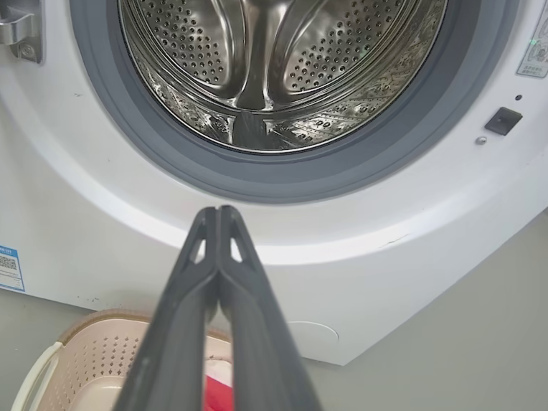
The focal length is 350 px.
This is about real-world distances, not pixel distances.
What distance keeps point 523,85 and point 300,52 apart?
1.430ft

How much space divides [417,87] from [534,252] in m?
1.126

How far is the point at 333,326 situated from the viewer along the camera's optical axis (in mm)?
535

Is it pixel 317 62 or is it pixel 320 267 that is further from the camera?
pixel 317 62

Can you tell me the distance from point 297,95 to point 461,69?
45.8cm

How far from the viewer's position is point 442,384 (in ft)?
2.373

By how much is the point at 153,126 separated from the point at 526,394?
2.969 feet

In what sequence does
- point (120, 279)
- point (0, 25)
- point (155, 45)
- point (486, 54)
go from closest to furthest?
point (0, 25), point (486, 54), point (120, 279), point (155, 45)

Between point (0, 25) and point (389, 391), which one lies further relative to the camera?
point (389, 391)

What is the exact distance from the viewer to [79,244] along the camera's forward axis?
41.5 cm

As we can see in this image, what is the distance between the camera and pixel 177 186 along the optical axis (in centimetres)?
38.2

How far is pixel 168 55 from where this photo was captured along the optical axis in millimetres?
662

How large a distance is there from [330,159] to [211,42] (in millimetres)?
399

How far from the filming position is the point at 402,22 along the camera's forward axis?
660mm

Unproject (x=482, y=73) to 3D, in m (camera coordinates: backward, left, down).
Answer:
(-0.303, -0.167, -0.107)

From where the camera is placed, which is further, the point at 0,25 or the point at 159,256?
the point at 159,256

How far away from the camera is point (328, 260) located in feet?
1.418

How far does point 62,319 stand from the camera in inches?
20.06

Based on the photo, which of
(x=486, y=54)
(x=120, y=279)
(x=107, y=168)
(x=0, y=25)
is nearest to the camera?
(x=0, y=25)

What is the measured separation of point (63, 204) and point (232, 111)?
0.431 metres

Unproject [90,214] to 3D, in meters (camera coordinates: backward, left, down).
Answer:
(-0.380, 0.209, 0.011)

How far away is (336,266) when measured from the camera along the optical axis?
17.23 inches

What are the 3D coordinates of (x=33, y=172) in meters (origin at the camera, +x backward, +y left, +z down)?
(-0.339, 0.253, -0.035)
